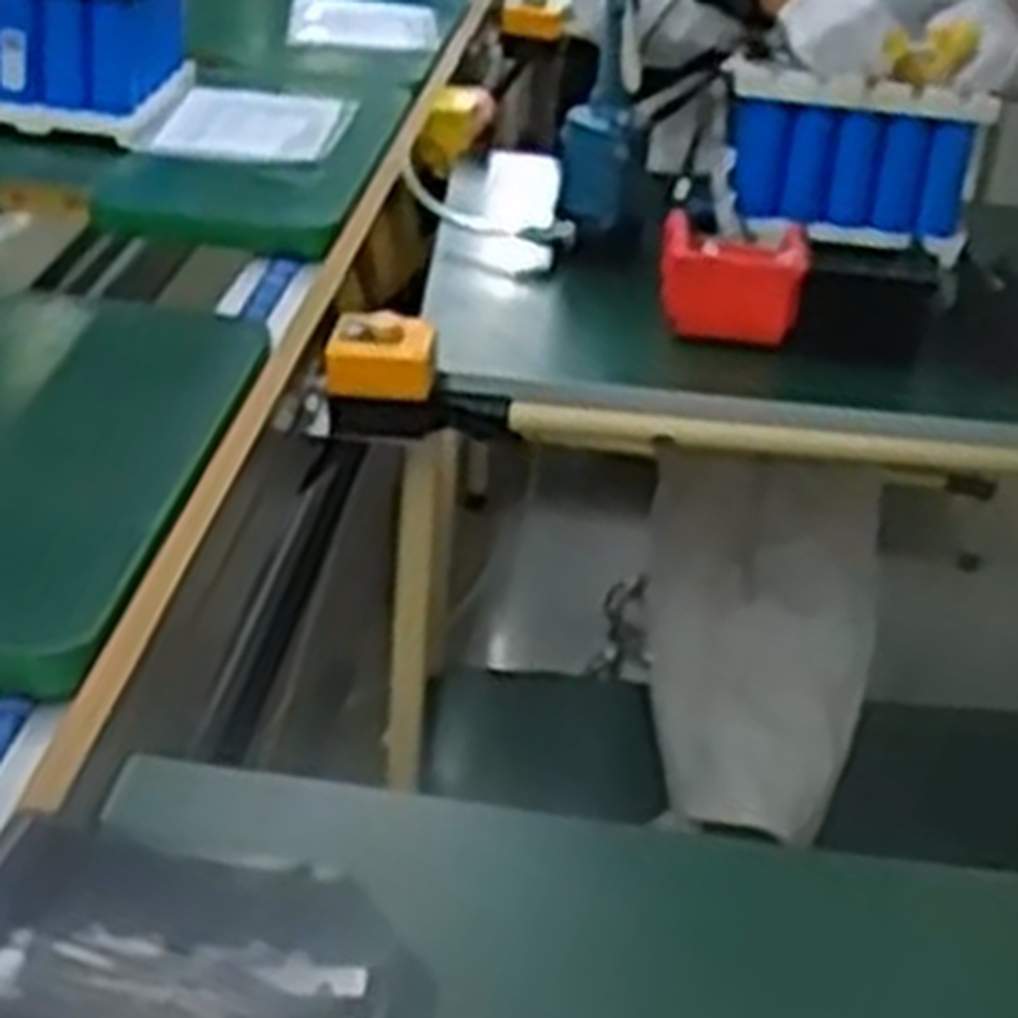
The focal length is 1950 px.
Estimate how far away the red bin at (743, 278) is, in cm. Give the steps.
Edge pixels: (659, 269), (809, 269)
Real size ≈ 12.0 cm
Size in the image = 809 - 659 = 150 px
Distance from the camera = focal length × real size / size in the image = 1950 × 12.0 / 150 = 156.0 cm
